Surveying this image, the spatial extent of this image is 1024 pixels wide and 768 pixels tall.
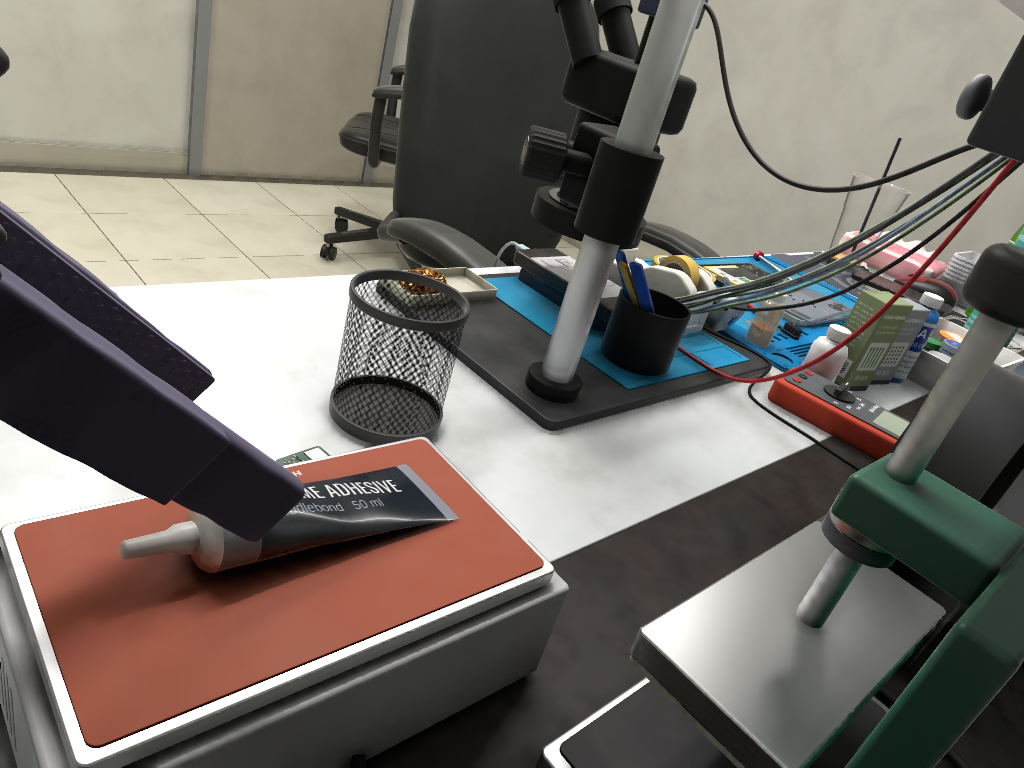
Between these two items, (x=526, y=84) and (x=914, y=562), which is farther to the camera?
(x=526, y=84)

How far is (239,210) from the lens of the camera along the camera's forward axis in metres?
2.920

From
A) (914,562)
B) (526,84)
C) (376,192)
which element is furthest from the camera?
(376,192)

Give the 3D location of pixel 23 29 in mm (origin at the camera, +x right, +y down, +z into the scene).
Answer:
(-1664, -1208, 2523)

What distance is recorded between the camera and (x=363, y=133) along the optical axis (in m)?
2.488

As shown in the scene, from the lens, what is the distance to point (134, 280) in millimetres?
2199

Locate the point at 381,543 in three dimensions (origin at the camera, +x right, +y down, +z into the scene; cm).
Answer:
(-5.7, 6.9, 32.2)

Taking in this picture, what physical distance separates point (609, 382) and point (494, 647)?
1.229 ft

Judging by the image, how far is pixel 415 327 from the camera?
1.526 feet

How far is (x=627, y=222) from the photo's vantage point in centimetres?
53.6

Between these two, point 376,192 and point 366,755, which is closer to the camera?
point 366,755

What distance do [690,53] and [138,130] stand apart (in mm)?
2265

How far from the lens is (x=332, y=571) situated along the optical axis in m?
0.300

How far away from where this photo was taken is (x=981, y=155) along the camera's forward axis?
2415 millimetres

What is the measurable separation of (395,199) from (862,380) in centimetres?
88.3

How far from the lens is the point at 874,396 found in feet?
2.772

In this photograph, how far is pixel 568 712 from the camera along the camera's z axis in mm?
359

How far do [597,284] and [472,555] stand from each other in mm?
295

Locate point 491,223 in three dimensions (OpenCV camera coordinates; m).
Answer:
(-0.041, -0.323, 1.490)

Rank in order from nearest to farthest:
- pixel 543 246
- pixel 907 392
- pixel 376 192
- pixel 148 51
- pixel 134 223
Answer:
1. pixel 907 392
2. pixel 543 246
3. pixel 134 223
4. pixel 148 51
5. pixel 376 192

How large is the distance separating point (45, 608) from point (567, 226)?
1.810ft

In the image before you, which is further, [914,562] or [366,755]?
[366,755]

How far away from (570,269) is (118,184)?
2620 millimetres
